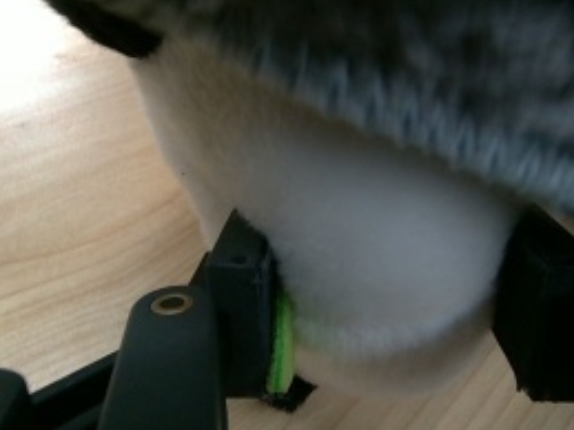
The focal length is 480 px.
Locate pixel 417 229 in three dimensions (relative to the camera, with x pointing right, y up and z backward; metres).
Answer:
(0.020, -0.002, -0.073)

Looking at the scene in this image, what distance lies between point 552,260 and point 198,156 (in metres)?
0.061

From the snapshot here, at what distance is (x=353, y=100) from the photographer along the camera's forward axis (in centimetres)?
6.1

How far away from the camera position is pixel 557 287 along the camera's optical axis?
0.071 meters

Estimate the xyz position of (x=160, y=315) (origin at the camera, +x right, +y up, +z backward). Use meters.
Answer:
(-0.018, -0.015, -0.072)

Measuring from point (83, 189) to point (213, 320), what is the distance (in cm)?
12.4

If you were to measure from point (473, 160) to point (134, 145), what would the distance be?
0.512 feet

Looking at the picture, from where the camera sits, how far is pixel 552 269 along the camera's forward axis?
7.0 cm

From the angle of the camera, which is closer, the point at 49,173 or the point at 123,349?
the point at 123,349

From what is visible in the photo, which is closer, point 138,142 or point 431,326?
point 431,326

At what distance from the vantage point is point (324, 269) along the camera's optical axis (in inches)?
3.22

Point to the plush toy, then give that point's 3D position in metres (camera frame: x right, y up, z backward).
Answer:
(362, 251), at (0.012, -0.006, -0.077)

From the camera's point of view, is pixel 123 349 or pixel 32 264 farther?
pixel 32 264

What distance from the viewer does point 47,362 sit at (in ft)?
0.462

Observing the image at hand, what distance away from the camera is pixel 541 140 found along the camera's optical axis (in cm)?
6.1

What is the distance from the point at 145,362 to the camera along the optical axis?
62mm

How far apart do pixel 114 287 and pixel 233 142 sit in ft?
0.327

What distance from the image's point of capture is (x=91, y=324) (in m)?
0.149
